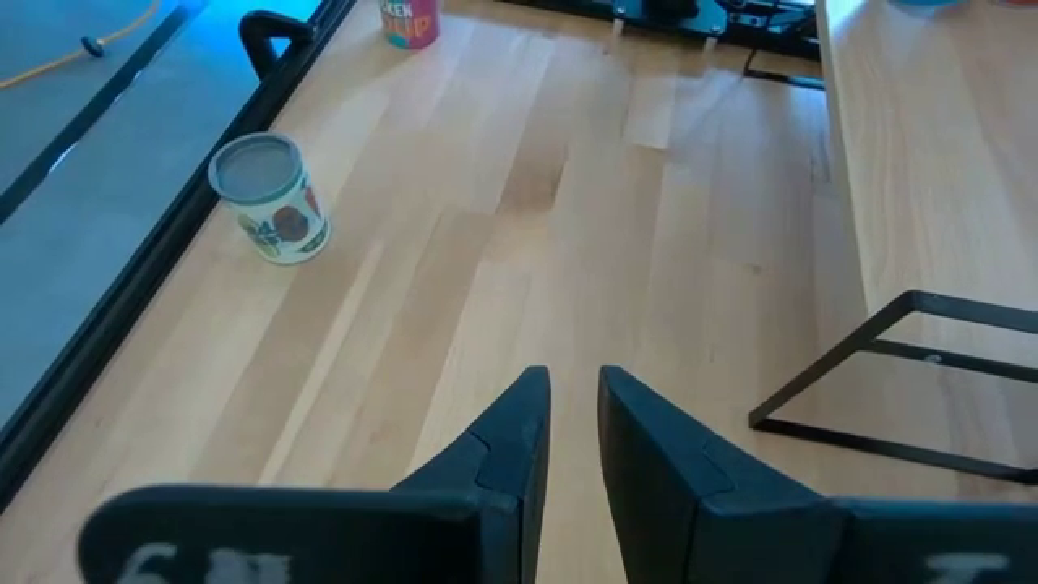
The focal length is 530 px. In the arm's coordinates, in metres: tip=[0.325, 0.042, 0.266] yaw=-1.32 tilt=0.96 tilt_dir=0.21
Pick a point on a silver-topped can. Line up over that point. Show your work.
Silver-topped can: pixel (273, 198)
Going straight down, the gripper lands at: (513, 571)
Error right in the picture ~ -0.180 m
Error up in the picture ~ 0.224 m
Picture right, in the arm's axes = (cos(yaw), sin(yaw)) = (cos(-1.32), sin(-1.32)) = (0.248, -0.969)
Picture up, in the arm's axes = (-sin(yaw), cos(yaw)) = (0.969, 0.248)
Move = error right * picture right + error up * picture up = -0.180 * (0.248, -0.969) + 0.224 * (0.969, 0.248) = (0.172, 0.230) m
Goal = tip + move = (0.325, 0.042) + (0.172, 0.230) = (0.497, 0.272) m
Distance to move = sqrt(0.172**2 + 0.230**2) = 0.287 m
Lined up already (within 0.02 m)? 0.287 >= 0.02, so no
